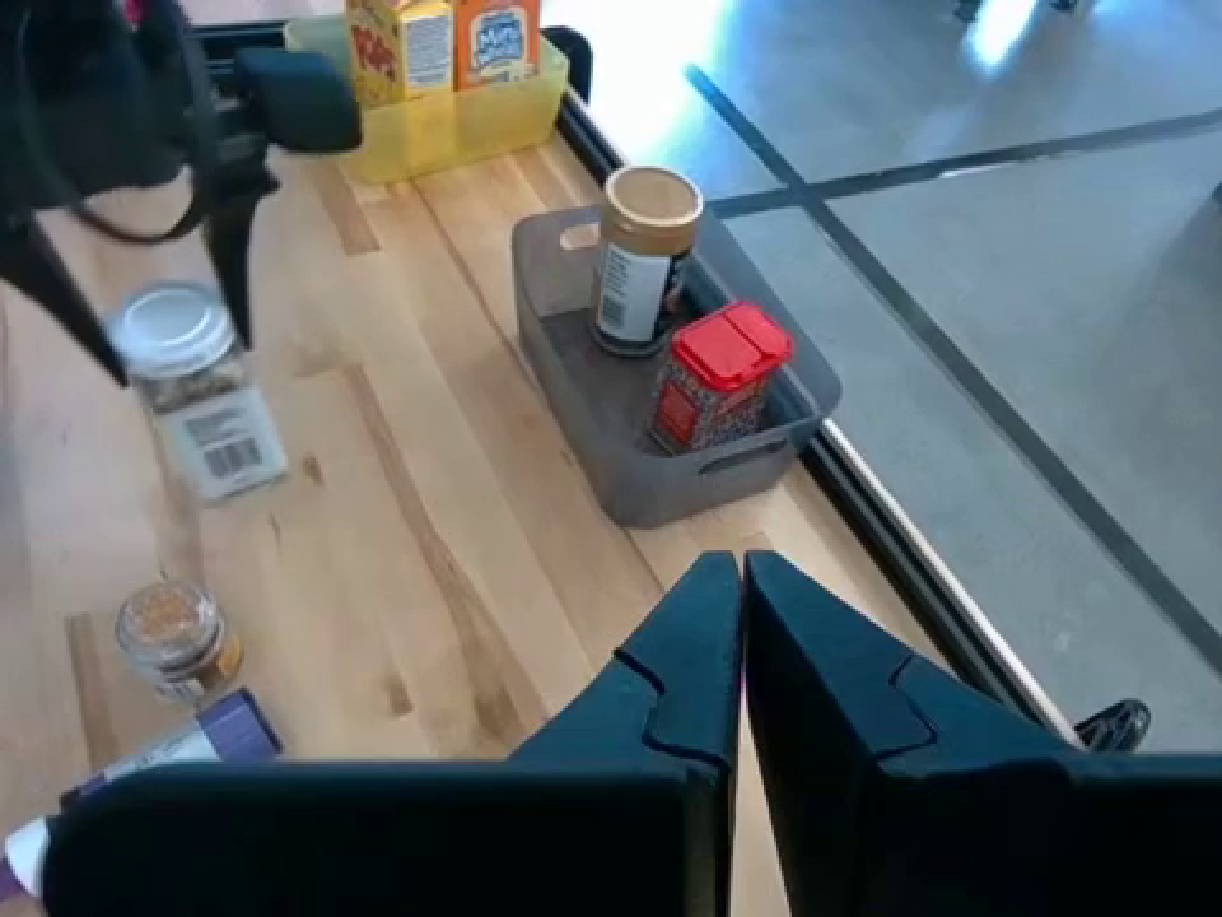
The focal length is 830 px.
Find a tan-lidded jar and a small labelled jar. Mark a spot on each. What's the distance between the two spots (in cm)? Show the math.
Tan-lidded jar: pixel (650, 194), depth ~ 48.6 cm
Small labelled jar: pixel (169, 329), depth ~ 33.1 cm
Gap across the image ~ 21.5 cm
Depth gap = 48.6 - 33.1 = 15.5 cm
Total distance = sqrt(gap across the image**2 + depth gap**2) = sqrt(21.5**2 + 15.5**2) = 26.5 cm
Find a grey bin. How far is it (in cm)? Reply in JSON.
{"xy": [658, 485], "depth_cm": 44.5}
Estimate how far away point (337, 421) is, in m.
0.488
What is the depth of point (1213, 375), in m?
2.117
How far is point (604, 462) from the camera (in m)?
0.459
